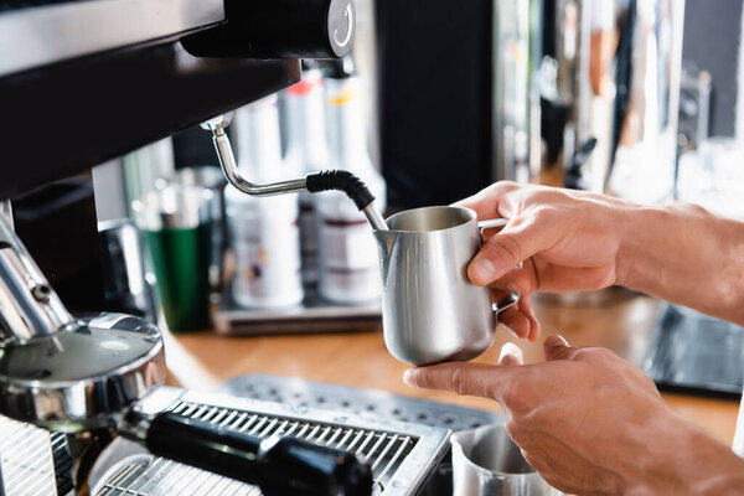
Query: Figure out the length of the blurred bottle near 335,206.
Result: Roughly 26 cm.
Query: Figure out the length of the green tumbler near 179,252.
Result: Roughly 16 cm.
Query: How wide must the gripper open to fit around the blurred bottle near 335,206?
Result: 8 cm wide.
